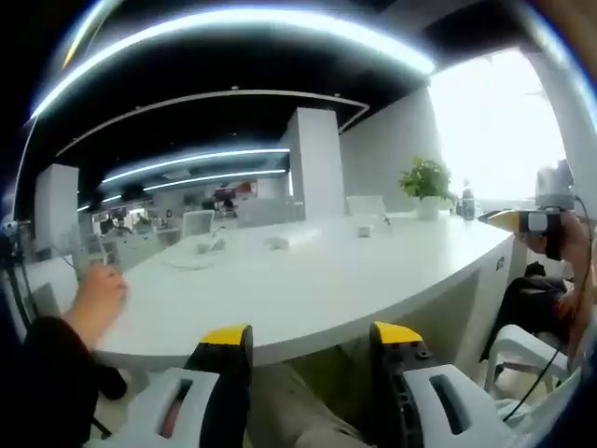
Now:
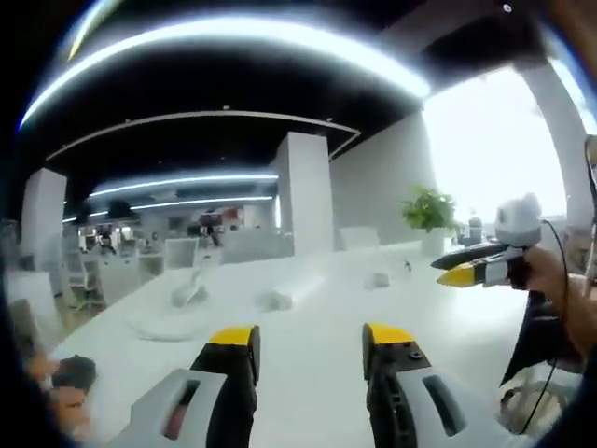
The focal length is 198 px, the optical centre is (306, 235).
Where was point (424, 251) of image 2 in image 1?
[420, 218]
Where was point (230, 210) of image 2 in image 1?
[244, 184]
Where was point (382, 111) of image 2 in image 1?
[389, 86]
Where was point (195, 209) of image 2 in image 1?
[209, 185]
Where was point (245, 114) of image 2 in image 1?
[254, 92]
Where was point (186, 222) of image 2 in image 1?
[200, 198]
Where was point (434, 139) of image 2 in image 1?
[439, 114]
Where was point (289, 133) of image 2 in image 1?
[298, 109]
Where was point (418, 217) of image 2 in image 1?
[413, 187]
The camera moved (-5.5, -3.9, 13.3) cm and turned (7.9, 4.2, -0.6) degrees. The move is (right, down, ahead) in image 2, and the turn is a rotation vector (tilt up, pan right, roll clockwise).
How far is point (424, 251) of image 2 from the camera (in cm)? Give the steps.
In image 1: (420, 218)
Lens distortion: too large to triangulate
Estimated depth ≈ 91.1 cm
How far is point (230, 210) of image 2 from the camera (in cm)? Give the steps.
In image 1: (244, 184)
Lens distortion: small
Corrected for the turn = (244, 184) rotated by (-7.9, -4.2, 0.6) degrees = (230, 211)
Disparity in y = 211 − 210 = 1 px, too small to triangulate
Estimated depth ≈ 440.9 cm
